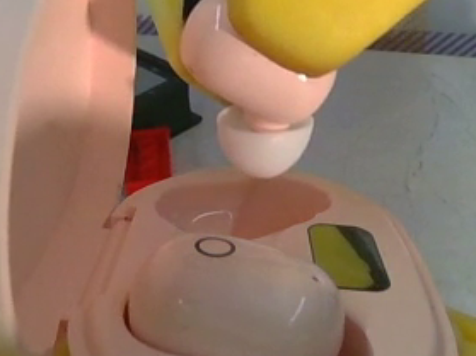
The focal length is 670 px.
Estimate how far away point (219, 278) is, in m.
0.06
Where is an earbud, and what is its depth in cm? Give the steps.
Position in the image: (227, 300)
Endpoints: (138, 273), (342, 339)
Span in the image = sqrt((342 - 138)**2 + (339 - 273)**2) = 214 px
Real span ~ 2.1 cm
Depth = focal length * real span / span in the image = 670 * 2.1 / 214 = 6.6 cm
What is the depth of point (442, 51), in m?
0.73
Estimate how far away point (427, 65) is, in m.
0.63
